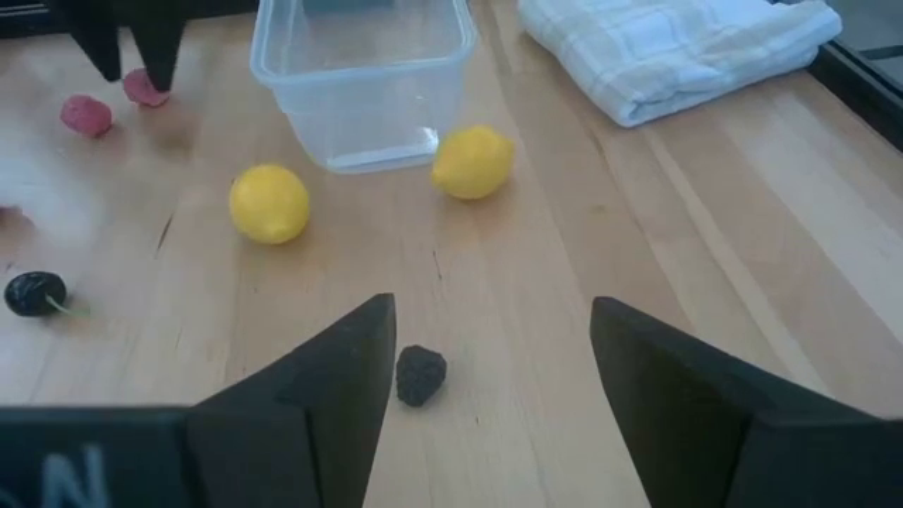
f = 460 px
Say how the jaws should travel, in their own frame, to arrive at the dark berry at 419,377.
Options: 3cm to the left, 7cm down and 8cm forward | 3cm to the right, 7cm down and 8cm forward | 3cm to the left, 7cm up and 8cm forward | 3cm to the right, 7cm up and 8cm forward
3cm to the left, 7cm down and 8cm forward
